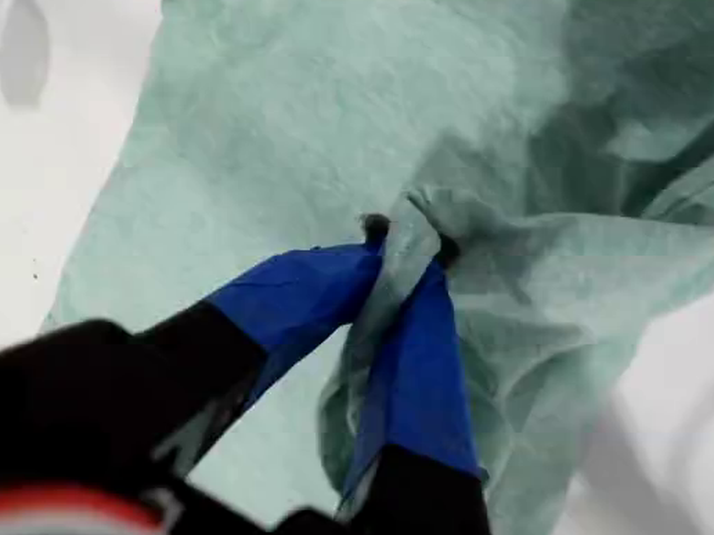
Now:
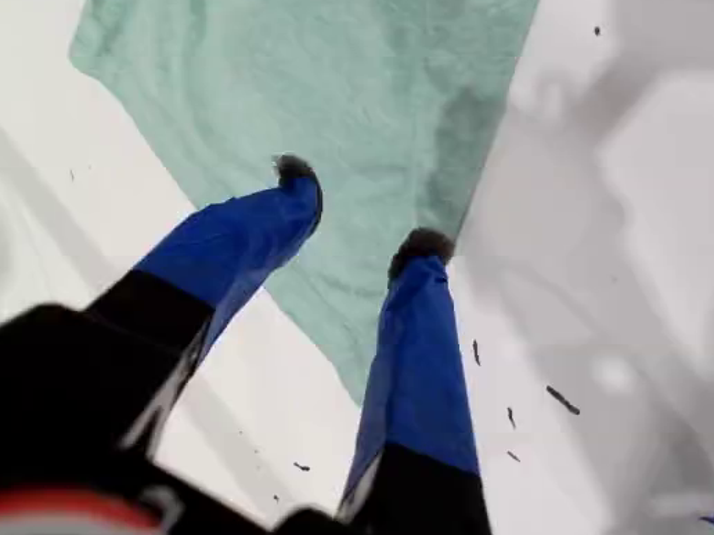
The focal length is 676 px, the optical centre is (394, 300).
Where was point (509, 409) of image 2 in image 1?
out of view
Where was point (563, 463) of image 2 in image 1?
out of view
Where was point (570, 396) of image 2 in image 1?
out of view
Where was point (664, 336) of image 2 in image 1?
out of view
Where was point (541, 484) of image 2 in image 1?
out of view
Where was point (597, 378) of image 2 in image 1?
out of view
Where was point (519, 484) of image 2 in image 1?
out of view
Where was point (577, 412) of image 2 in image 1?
out of view
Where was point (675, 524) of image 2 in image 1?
out of view
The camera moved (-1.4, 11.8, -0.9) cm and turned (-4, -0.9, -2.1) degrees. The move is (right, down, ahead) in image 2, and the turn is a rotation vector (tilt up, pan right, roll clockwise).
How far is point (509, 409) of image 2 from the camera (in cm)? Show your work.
In image 1: out of view, so can't triangulate
Estimated depth ≈ 27.7 cm
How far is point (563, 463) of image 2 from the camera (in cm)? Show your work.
In image 1: out of view, so can't triangulate
Estimated depth ≈ 26.9 cm
